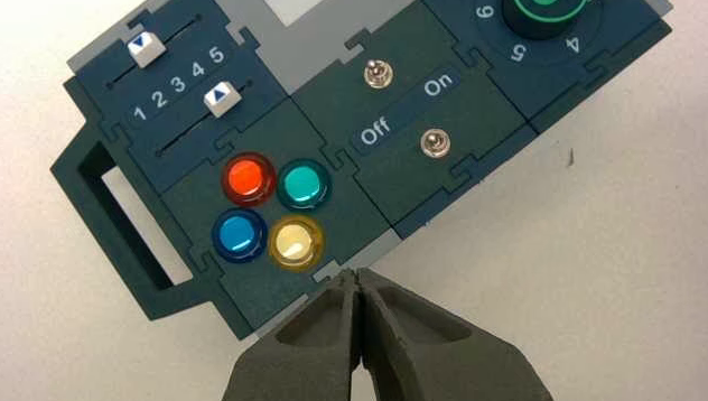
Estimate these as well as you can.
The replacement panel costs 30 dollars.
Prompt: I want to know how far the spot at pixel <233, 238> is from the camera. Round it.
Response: 26 cm

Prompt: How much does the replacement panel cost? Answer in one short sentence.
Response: The replacement panel costs 30 dollars.

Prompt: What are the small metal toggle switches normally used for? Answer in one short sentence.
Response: They are normally used to turn something on or off.

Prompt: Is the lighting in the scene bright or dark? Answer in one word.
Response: Bright

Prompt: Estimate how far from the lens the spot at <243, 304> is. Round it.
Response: 26 cm

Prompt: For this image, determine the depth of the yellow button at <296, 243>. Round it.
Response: 26 cm

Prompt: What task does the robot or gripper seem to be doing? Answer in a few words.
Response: Operating a control panel

